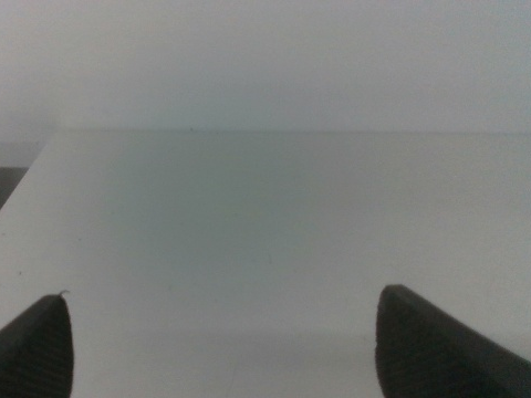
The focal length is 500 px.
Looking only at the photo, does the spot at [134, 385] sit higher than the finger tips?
no

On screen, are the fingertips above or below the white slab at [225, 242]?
below

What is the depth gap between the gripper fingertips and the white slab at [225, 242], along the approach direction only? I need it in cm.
28.6 cm

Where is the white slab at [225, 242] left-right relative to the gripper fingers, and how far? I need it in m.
0.012 m to the right

